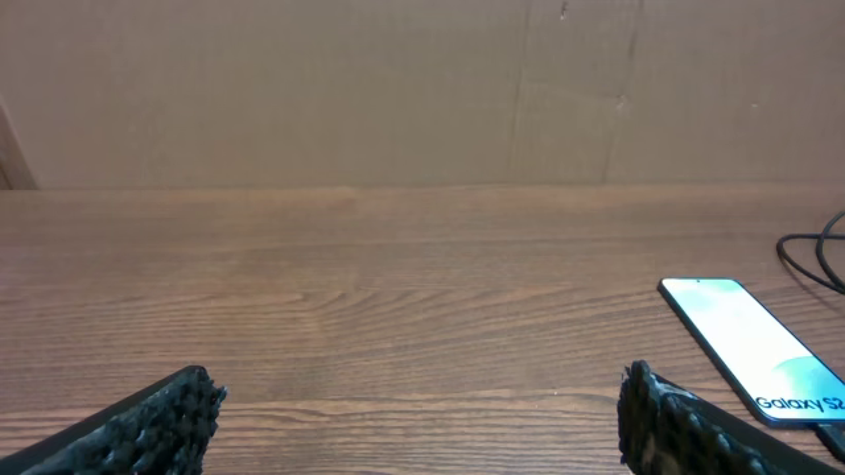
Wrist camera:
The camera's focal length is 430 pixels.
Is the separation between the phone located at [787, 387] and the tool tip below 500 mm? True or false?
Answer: true
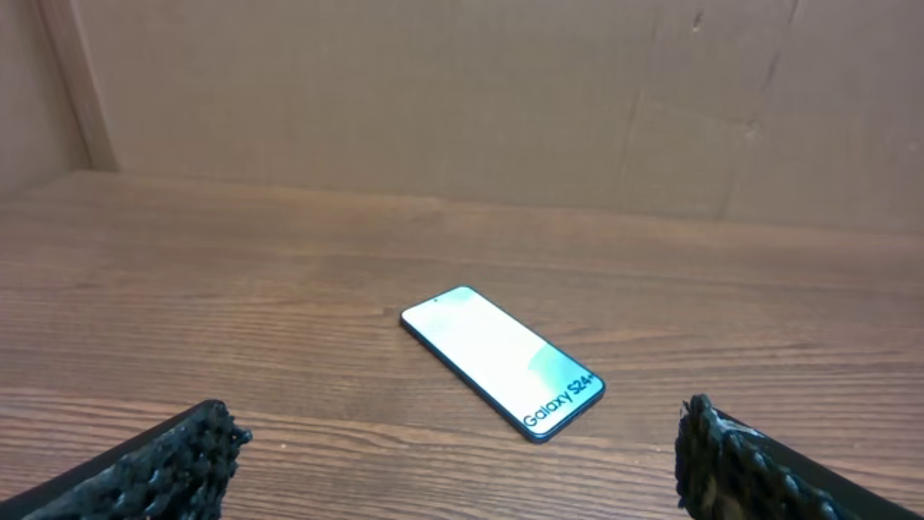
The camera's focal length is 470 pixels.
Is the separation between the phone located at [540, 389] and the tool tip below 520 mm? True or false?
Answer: true
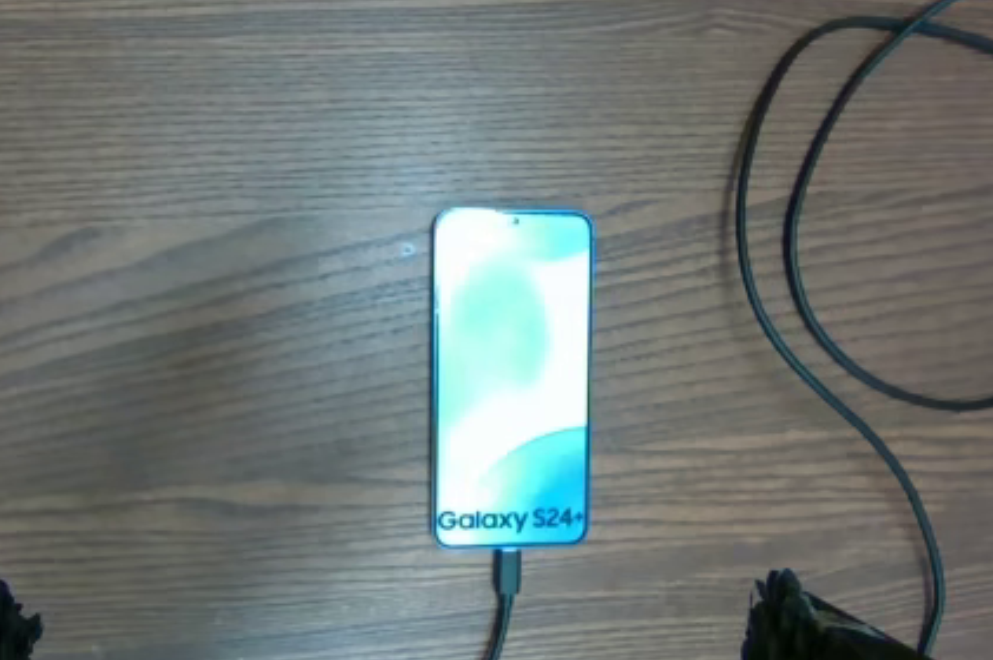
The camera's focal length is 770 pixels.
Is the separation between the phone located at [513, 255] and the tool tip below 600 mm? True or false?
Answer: true
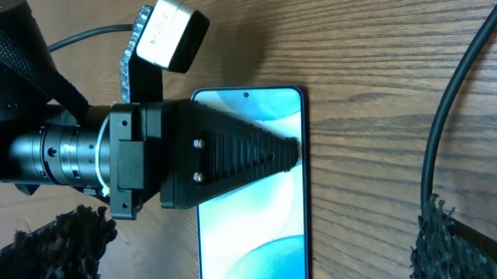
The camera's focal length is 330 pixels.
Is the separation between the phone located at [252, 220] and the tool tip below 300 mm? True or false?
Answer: true
